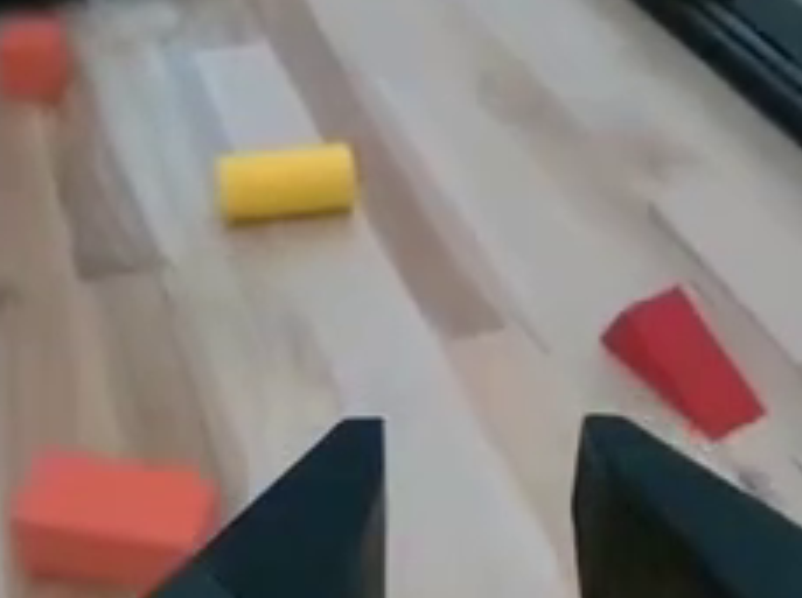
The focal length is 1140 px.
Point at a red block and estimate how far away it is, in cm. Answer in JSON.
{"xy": [660, 337], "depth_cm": 43.8}
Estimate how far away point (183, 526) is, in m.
0.35
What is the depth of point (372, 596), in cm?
8.7
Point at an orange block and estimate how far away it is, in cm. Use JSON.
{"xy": [106, 515], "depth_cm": 35.7}
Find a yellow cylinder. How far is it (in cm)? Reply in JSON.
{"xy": [278, 183], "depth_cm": 51.1}
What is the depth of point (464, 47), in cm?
65.3
